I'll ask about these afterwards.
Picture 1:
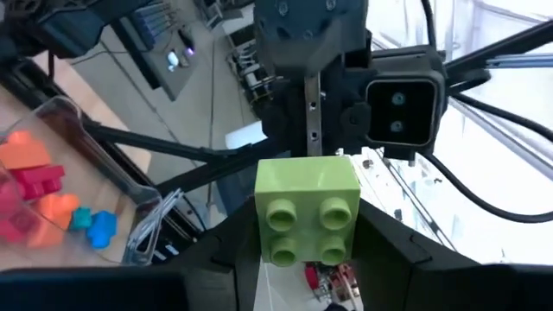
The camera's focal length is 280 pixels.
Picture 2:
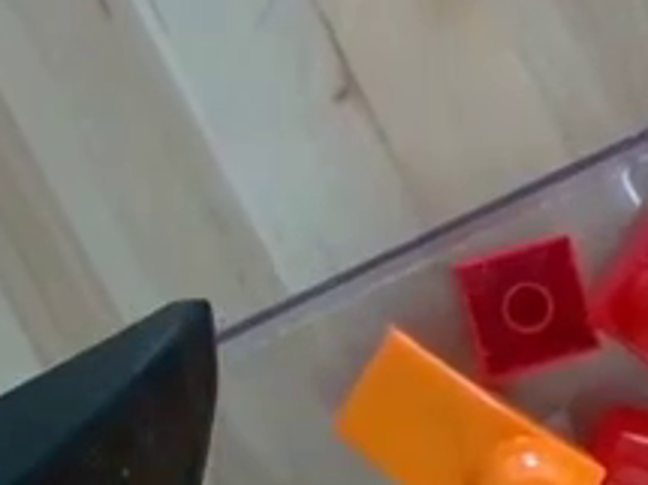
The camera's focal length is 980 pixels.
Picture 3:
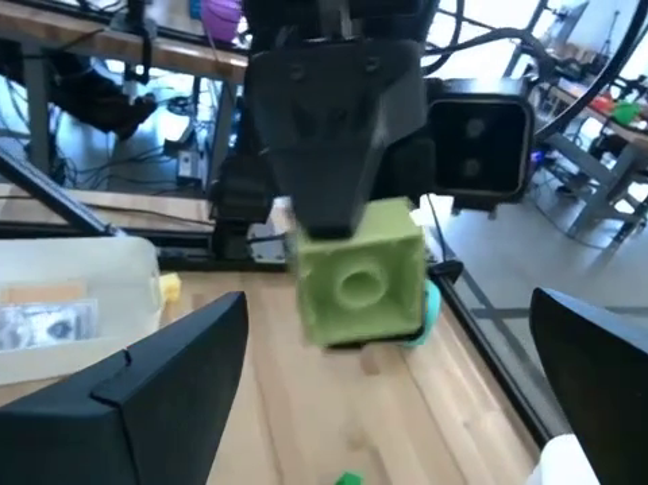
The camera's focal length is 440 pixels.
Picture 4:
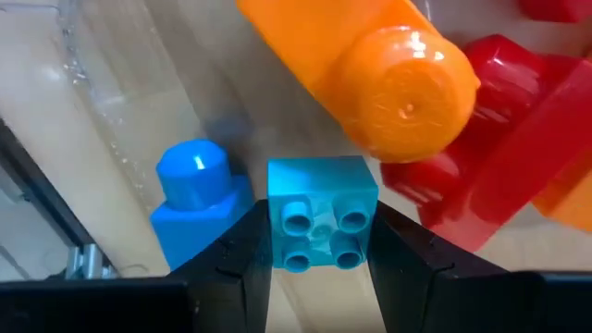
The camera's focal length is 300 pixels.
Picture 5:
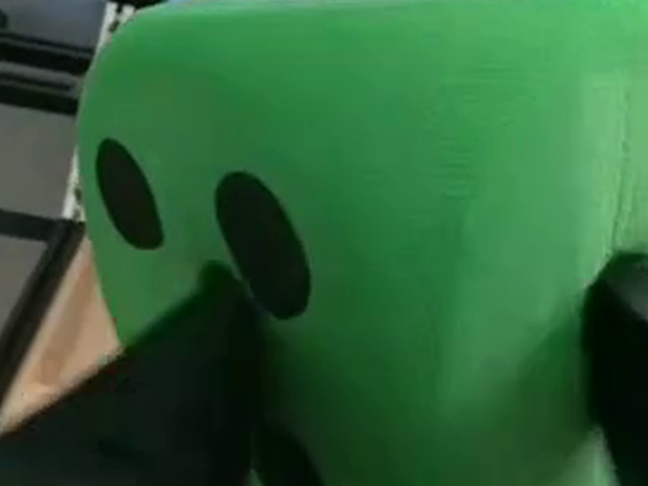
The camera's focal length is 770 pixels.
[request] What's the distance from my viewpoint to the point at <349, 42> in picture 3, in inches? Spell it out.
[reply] five inches
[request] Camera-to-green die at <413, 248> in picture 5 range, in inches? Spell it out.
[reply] three inches
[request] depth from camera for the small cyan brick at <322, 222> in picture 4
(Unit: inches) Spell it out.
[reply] four inches
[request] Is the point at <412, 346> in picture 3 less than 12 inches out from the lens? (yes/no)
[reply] no
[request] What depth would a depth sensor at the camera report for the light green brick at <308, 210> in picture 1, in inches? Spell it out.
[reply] three inches
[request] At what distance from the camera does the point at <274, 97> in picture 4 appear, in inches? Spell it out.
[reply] five inches
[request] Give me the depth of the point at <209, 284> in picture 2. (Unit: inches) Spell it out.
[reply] eleven inches
